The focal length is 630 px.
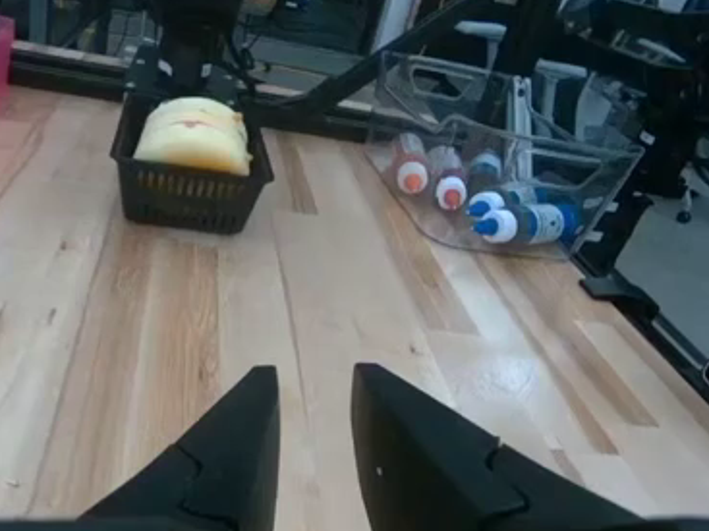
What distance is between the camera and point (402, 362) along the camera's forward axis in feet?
1.26

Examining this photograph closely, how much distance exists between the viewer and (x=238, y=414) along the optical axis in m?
0.08

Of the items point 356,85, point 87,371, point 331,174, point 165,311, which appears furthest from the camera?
point 356,85

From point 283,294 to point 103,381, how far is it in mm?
146

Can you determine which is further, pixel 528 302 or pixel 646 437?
pixel 528 302

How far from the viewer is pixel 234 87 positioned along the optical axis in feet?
2.26

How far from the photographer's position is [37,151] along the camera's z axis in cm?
50.5

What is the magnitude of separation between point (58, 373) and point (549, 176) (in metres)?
0.46

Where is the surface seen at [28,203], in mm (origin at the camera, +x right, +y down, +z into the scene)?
(-237, -45, 427)

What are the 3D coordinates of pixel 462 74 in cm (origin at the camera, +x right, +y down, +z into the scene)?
(11.9, -21.5, 73.3)

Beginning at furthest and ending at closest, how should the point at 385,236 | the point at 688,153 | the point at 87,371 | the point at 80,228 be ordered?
the point at 688,153
the point at 385,236
the point at 80,228
the point at 87,371

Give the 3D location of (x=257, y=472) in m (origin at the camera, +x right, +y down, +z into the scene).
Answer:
(-0.011, 0.023, 0.067)

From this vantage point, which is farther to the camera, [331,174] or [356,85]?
[356,85]

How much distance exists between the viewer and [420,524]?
7.5 cm

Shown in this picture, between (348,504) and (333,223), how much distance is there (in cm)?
29.5

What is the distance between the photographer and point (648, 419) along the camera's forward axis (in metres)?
0.40

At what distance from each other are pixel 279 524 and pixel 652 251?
333.3 centimetres

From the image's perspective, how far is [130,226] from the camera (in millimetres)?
437

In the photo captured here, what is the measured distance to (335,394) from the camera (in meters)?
0.34

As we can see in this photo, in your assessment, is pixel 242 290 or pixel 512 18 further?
pixel 512 18

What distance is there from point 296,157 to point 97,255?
30.1cm

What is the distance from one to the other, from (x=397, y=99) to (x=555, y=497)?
0.64 m

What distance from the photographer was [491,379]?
15.53 inches
